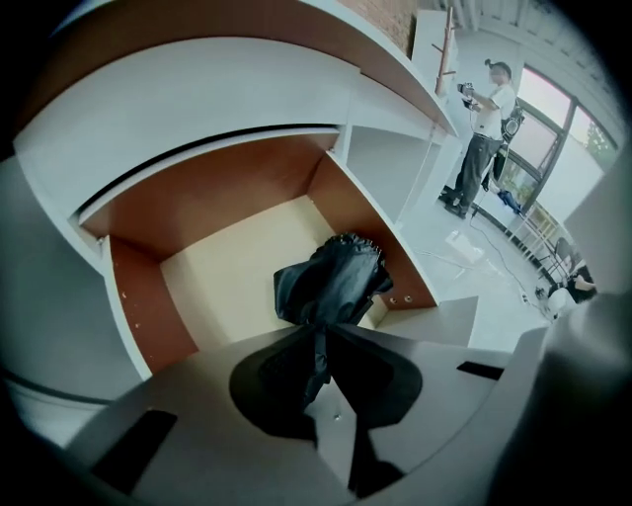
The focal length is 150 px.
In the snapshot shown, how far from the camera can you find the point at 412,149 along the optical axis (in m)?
0.454

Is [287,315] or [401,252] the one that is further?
[401,252]

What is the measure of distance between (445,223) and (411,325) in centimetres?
157.8

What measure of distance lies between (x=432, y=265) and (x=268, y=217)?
1.060 meters

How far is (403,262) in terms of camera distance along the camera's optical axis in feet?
0.591

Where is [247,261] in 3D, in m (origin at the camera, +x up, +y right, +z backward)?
(-0.013, -0.098, -0.196)

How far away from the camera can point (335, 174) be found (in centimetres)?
19.5

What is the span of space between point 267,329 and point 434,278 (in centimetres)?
102.6

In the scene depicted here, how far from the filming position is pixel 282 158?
0.158 m

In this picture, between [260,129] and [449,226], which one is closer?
[260,129]

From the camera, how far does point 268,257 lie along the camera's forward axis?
0.208 metres

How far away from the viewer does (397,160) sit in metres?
0.526

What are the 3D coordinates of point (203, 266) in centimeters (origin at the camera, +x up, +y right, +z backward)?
(-2.0, -15.3, -17.2)

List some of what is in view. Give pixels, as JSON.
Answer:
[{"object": "open drawer", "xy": [137, 317]}, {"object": "umbrella", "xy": [331, 281]}, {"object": "desktop", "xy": [197, 100]}]

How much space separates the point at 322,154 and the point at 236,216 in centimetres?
15.3

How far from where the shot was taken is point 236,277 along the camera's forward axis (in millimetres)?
184

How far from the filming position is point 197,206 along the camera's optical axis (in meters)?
0.136

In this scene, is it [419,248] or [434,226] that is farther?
[434,226]
